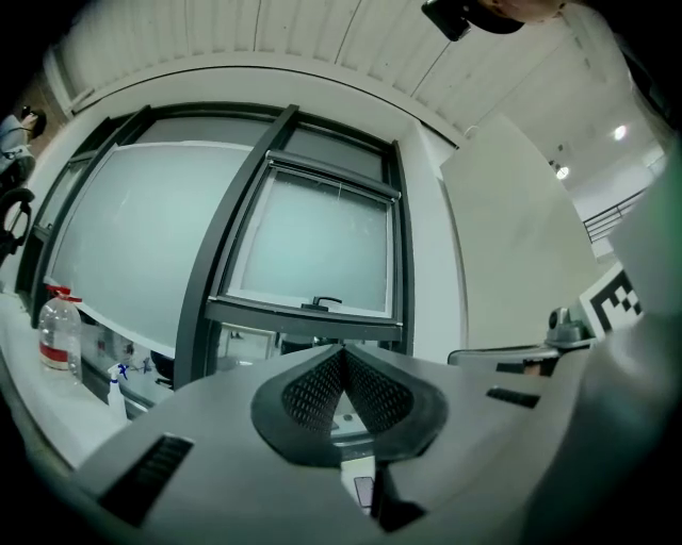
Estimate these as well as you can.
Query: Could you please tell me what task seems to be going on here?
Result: Possibly moving the gripper near a window; the exact task is unclear.
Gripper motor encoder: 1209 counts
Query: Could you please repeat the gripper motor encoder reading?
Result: 1209 counts
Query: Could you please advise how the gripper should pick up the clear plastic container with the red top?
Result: Grip it gently around its body and keep it upright, so that the thin plastic isn't crushed.
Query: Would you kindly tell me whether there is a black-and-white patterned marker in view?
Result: Yes, on the right side.
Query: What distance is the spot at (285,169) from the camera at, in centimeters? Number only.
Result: 78.8
